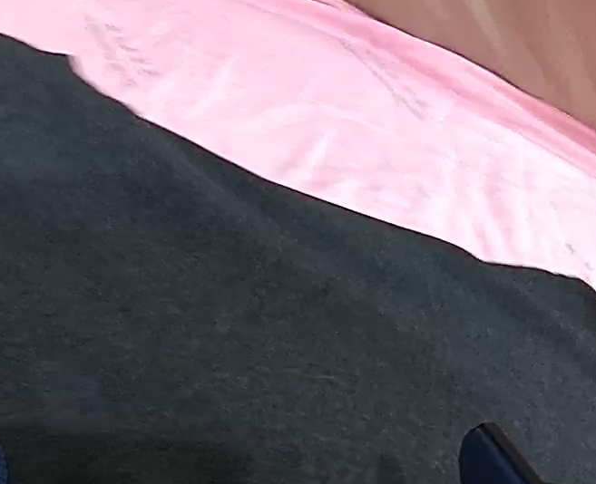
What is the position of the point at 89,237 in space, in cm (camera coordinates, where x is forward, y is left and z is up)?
(16.1, 6.3, 0.2)

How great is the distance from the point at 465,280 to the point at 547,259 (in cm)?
10.8

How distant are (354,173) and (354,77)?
0.477 feet

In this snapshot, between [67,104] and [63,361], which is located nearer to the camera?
[63,361]

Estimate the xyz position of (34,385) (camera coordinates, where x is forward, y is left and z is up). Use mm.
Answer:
(122, 64, -35)

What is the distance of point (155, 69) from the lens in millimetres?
319

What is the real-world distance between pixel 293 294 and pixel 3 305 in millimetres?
93

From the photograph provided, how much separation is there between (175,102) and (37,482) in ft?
0.749

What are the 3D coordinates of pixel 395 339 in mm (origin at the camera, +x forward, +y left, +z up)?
(189, -34, -33)

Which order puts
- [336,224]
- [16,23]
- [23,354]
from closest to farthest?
[23,354] → [336,224] → [16,23]

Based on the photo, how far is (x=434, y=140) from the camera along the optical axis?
37.6 centimetres

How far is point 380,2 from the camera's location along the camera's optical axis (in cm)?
46.6

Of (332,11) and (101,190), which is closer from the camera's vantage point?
(101,190)

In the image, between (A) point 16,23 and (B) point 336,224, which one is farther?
(A) point 16,23

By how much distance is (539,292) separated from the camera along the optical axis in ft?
0.788

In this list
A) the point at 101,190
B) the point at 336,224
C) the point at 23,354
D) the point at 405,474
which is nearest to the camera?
the point at 23,354

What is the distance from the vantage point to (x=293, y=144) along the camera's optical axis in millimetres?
300

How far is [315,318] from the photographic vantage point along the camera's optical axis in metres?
0.181

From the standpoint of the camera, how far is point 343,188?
11.09 inches

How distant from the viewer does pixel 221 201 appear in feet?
0.656

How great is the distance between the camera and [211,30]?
398mm

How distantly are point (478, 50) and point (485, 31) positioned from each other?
2.1 cm

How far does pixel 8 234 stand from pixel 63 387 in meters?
0.052
